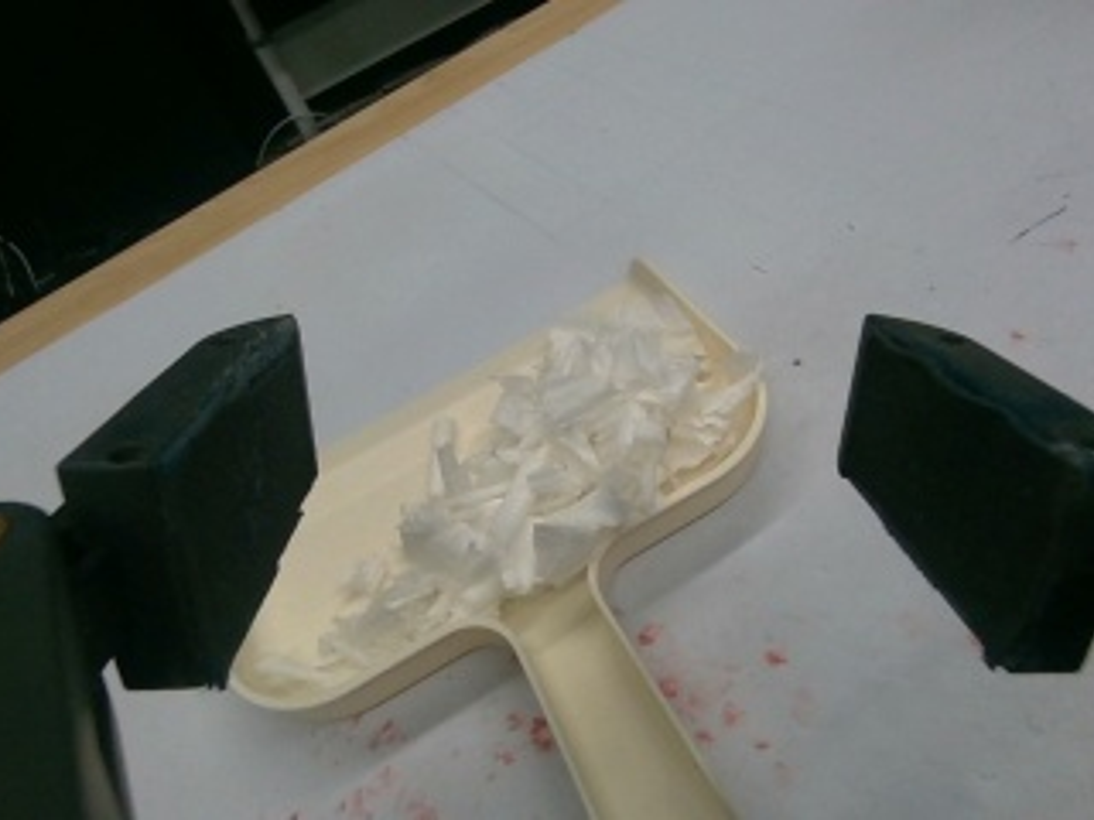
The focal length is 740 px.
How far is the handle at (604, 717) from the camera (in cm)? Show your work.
Real size ≈ 2.6 cm
Endpoints: (562, 742), (654, 689)
Apparent size = √((654 - 562)² + (742 - 689)²) = 106 px
Distance = focal length · real size / apparent size = 740 · 2.6 / 106 = 18.2 cm
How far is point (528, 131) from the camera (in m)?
0.377
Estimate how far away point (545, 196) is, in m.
0.336
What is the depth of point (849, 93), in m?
0.323
